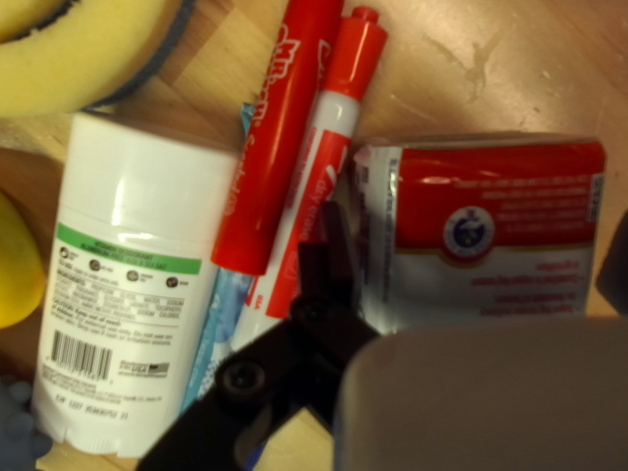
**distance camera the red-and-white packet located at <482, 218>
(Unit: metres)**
0.135 m.

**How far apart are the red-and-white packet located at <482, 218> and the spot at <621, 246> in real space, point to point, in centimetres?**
4.2 cm.

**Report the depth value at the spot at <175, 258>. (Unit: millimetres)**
143 mm.

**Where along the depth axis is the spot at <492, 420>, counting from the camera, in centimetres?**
6.6 cm.

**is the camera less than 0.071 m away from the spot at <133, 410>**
No.

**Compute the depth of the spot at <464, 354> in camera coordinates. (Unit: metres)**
0.075 m.

